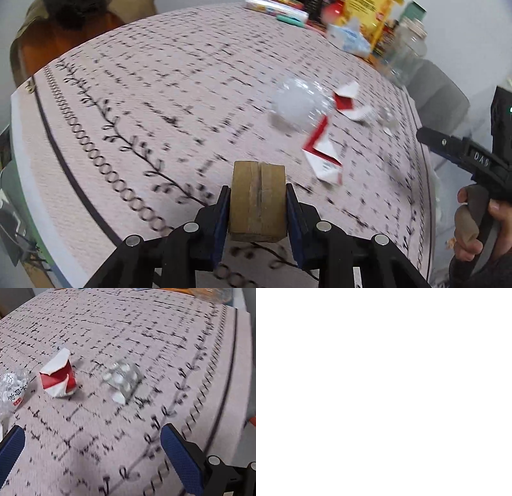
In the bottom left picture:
Prompt: Find the distance between the red-and-white carton at <58, 377> and the camera. Measure in inches.
Response: 8.6

Prompt: Depth-wise, which is further back, the point at <151, 389> or the point at <205, 453>?
Response: point at <151, 389>

Prompt: From this vantage point, how far off is the point at <180, 354>? Measure in inches.
Response: 9.4

Prompt: Please tell me the depth of the pill blister pack at <122, 379> as seen from the camera. Measure in inches.
Response: 7.2

Prompt: How far away does the point at <106, 400> sit from the point where this was shot? Measure in inches.
Response: 8.0

